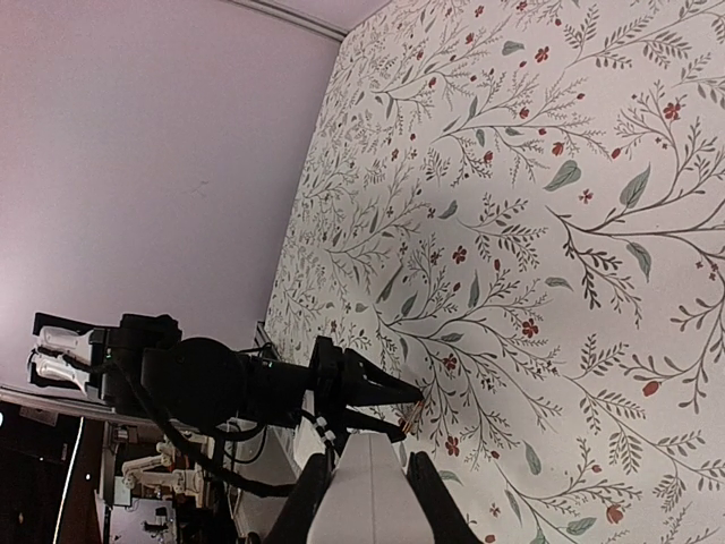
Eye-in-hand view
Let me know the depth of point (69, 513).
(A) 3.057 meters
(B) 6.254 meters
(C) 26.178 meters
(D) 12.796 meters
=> A
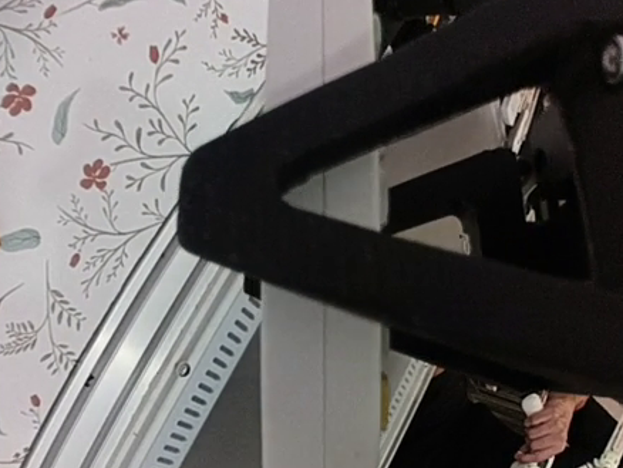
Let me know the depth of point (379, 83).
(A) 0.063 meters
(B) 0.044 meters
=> A
